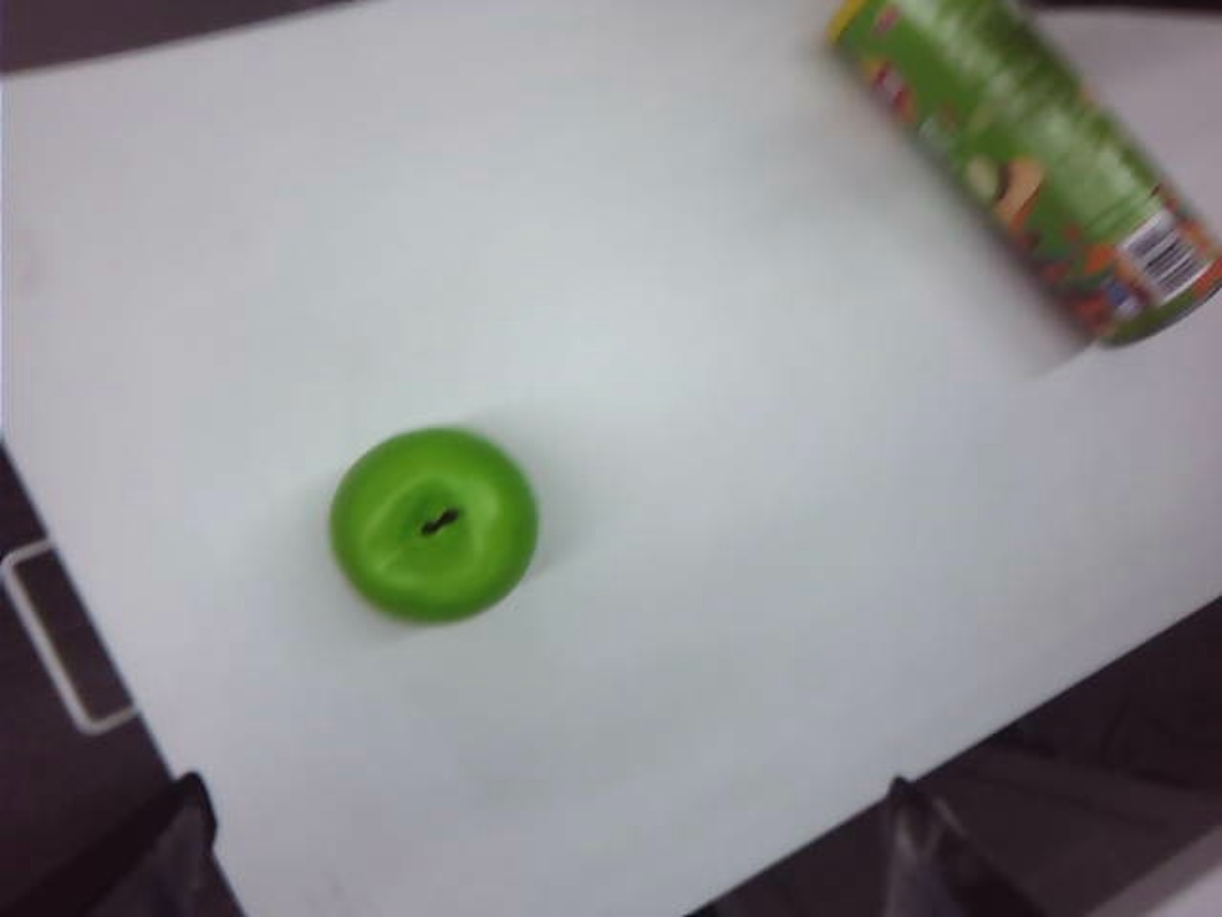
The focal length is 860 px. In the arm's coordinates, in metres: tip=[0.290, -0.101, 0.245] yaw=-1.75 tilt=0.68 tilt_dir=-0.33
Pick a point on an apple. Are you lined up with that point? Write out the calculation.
Apple: pixel (434, 526)
Where the gripper would land if it went straight down: (524, 653)
Error right in the picture ≈ -0.037 m
Error up in the picture ≈ 0.050 m
Picture right, in the arm's axes = (cos(yaw), sin(yaw)) = (cos(-1.75), sin(-1.75)) = (-0.178, -0.984)
Picture up, in the arm's axes = (-sin(yaw), cos(yaw)) = (0.984, -0.178)
Move = error right * picture right + error up * picture up = -0.037 * (-0.178, -0.984) + 0.050 * (0.984, -0.178) = (0.056, 0.028) m
Goal = tip + move = (0.290, -0.101) + (0.056, 0.028) = (0.346, -0.073) m
Length of the move = sqrt(0.056^2 + 0.028^2) = 0.063 m
Lined up (within 0.02 m)? 0.063 >= 0.02, so no
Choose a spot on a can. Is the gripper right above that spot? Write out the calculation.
Can: pixel (1032, 157)
Where the gripper would land if it went straight down: (524, 653)
Error right in the picture ≈ 0.215 m
Error up in the picture ≈ 0.223 m
Picture right, in the arm's axes = (cos(yaw), sin(yaw)) = (cos(-1.75), sin(-1.75)) = (-0.178, -0.984)
Picture up, in the arm's axes = (-sin(yaw), cos(yaw)) = (0.984, -0.178)
Move = error right * picture right + error up * picture up = 0.215 * (-0.178, -0.984) + 0.223 * (0.984, -0.178) = (0.181, -0.251) m
Goal = tip + move = (0.290, -0.101) + (0.181, -0.251) = (0.471, -0.352) m
Length of the move = sqrt(0.181^2 + (-0.251)^2) = 0.309 m
Lined up (within 0.02 m)? 0.309 >= 0.02, so no
